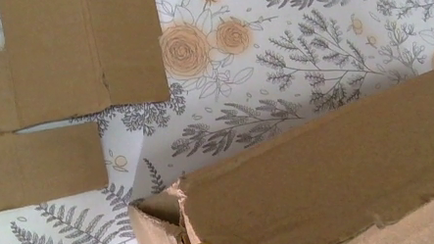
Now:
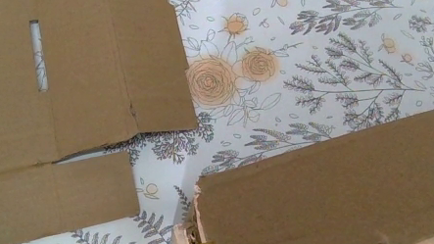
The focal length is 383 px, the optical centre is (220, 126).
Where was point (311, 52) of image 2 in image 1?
[284, 27]
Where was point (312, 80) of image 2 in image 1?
[283, 57]
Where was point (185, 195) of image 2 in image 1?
[155, 168]
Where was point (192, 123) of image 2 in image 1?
[165, 95]
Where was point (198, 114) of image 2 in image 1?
[170, 85]
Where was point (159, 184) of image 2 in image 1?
[128, 156]
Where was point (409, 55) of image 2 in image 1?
[373, 38]
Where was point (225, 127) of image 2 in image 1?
[197, 100]
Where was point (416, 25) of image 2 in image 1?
[383, 8]
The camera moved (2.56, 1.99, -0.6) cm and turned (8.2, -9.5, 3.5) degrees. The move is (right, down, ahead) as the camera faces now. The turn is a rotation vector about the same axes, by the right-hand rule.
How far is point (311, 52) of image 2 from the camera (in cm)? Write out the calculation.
Same point in image 1: (284, 27)
Lens distortion: small
Without the rotation = (284, 27) rotated by (-8.2, 9.5, -3.5) degrees = (344, 75)
Parallax in x = 344 - 311 = 33 px
Pixels from centre = 344 - 220 = 124 px
Depth = (focal length * move right - pixels from centre * move ahead) / parallax = (383 * 2.56 - 124 * (-0.6)) / 33 = (980.48 - (-74.4)) / 33 = 1054.88 / 33 = 32.0 cm
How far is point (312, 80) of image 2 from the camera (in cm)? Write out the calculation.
Same point in image 1: (283, 57)
Lens distortion: small
Without the rotation = (283, 57) rotated by (-8.2, 9.5, -3.5) degrees = (346, 105)
Parallax in x = 346 - 312 = 34 px
Pixels from centre = 346 - 220 = 126 px
Depth = (focal length * move right - pixels from centre * move ahead) / parallax = (383 * 2.56 - 126 * (-0.6)) / 34 = (980.48 - (-75.6)) / 34 = 1056.08 / 34 = 31.1 cm
